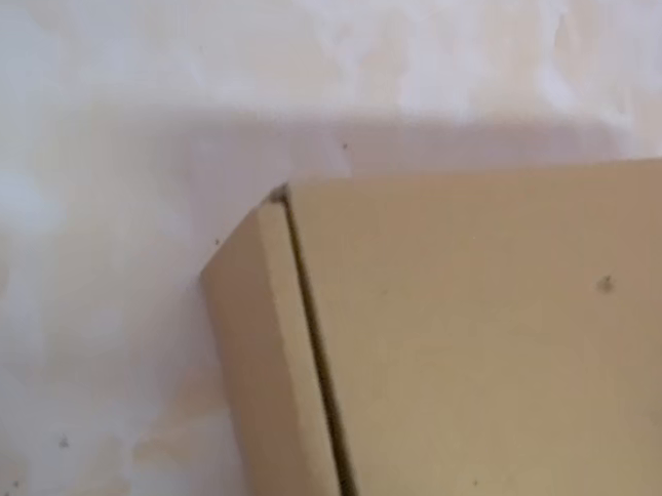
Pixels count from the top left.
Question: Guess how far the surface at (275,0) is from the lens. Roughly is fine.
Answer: The estimated depth of the surface at (275,0) from the camera is 21 centimeters.

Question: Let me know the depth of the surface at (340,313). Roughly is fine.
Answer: The distance between the lens and the surface at (340,313) is 13 centimeters.

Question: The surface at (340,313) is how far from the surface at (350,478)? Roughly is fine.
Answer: The distance from the surface at (350,478) to the surface at (340,313) is 3 centimeters.

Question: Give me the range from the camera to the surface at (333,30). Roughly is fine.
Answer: Relative to the camera, the surface at (333,30) sits at a depth of 21 centimeters.

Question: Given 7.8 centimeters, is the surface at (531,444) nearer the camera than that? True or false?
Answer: false

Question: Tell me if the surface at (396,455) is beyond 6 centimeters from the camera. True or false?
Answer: true

